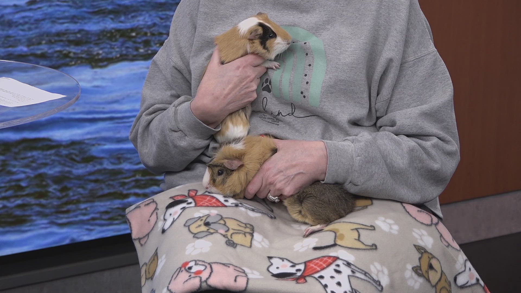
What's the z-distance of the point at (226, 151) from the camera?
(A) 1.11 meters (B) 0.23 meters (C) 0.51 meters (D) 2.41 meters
A

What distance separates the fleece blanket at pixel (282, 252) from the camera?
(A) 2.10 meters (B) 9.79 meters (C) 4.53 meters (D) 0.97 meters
D

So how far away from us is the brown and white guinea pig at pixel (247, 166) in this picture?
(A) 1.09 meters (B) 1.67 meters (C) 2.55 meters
A

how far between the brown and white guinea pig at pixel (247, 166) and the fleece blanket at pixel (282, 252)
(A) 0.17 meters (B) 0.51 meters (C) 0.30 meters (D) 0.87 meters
A

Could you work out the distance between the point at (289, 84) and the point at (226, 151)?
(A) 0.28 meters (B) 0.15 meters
B

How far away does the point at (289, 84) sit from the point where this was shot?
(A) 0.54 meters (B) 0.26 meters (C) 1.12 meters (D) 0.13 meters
C

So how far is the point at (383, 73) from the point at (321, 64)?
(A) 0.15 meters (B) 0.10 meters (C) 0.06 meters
B

